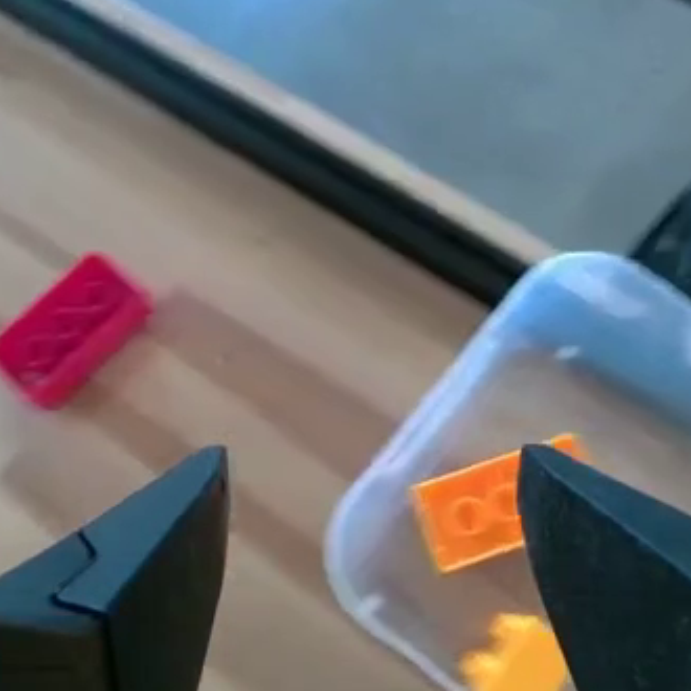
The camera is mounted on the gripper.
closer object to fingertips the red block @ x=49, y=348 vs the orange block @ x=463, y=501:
the orange block
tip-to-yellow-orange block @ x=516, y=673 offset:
2.1 inches to the right, then 4.6 inches down, then 2.9 inches forward
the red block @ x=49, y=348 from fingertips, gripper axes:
4.9 inches to the left, then 1.6 inches down, then 6.8 inches forward
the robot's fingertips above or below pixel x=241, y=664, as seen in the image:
above
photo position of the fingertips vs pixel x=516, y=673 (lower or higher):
higher
